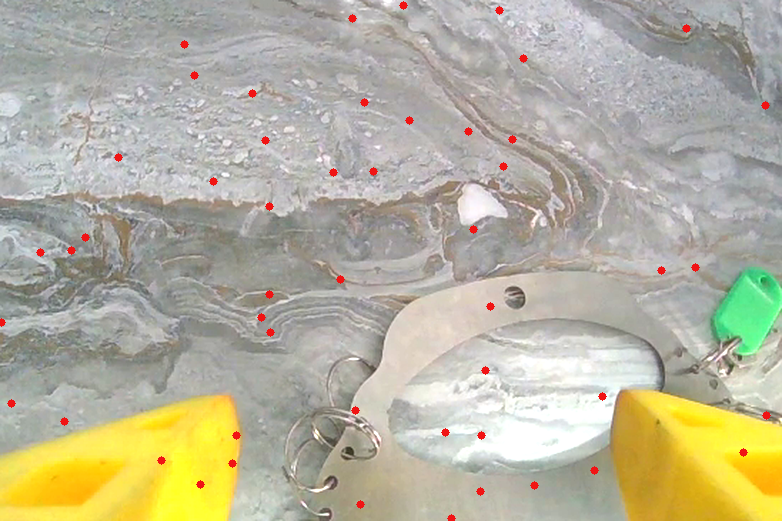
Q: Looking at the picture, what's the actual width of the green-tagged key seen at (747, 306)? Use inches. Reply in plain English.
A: Maybe 1 inch.
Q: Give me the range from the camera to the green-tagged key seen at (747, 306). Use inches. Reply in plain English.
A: I'd estimate 10 inches.
